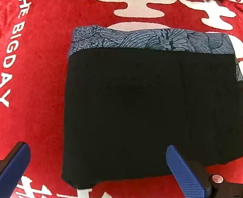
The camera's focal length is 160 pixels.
The black pants at column 152, row 111 is at a depth of 19.4 centimeters.
The red cushion at column 32, row 63 is at a depth of 26.0 centimeters.
Point column 125, row 16 is at a depth of 28.6 centimeters.
Point column 107, row 31 is at a depth of 19.4 centimeters.
